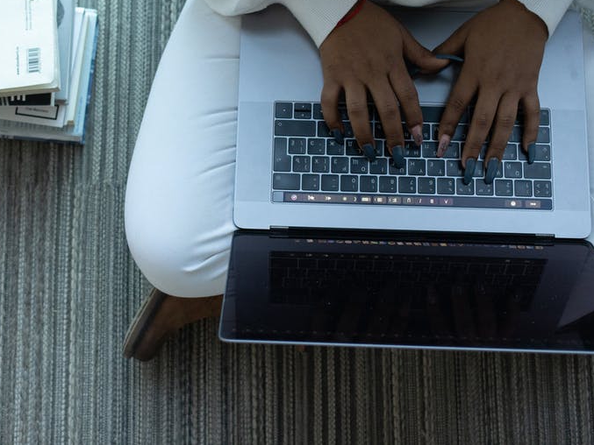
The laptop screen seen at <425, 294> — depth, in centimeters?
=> 94.9 cm
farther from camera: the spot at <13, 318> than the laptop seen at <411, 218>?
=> yes
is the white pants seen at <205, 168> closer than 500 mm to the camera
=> no
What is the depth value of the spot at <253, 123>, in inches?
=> 41.2 in
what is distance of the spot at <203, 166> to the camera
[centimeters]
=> 105.7 cm
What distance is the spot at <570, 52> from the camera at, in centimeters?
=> 105.9 cm
